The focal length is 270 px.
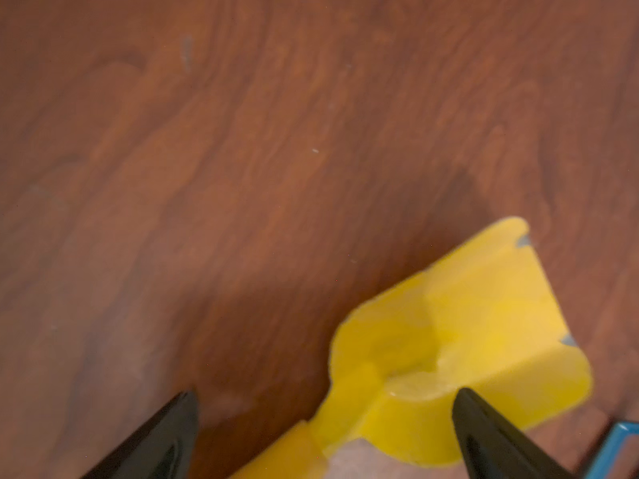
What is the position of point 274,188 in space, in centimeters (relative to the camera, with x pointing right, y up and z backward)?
(-1.6, 1.7, -9.8)

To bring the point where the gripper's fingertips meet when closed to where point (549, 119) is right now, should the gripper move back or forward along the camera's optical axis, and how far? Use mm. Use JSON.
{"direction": "forward", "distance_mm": 23}

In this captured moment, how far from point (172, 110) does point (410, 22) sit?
94 millimetres

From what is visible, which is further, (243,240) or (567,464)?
(567,464)

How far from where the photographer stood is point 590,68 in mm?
119

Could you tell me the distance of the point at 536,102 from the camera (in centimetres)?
11.5

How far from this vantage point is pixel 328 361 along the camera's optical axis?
0.10m

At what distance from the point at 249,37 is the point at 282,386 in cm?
11.8

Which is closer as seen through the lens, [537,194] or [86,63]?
[86,63]

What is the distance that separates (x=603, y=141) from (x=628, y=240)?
0.155 ft

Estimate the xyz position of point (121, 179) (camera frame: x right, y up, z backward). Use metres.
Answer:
(-0.065, 0.018, -0.091)

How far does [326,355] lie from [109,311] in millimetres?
75

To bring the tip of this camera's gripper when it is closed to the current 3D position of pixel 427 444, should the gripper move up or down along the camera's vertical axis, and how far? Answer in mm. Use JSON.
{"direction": "down", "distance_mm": 23}

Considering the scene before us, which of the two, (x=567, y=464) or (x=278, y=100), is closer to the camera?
(x=278, y=100)

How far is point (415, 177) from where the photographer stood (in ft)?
0.35

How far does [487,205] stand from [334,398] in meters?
0.10

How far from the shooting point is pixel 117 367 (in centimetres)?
9.0

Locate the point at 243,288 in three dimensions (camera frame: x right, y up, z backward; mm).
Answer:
(-27, -17, -97)

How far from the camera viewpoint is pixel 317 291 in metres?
0.10

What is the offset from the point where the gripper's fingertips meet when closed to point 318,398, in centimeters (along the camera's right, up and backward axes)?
(-0.3, -0.5, -0.7)

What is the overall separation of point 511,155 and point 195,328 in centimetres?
14.3

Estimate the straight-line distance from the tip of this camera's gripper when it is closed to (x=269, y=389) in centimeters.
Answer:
2.2

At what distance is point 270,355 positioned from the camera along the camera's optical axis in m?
0.10

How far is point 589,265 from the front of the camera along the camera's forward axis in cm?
12.2

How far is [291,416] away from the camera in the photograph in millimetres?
100
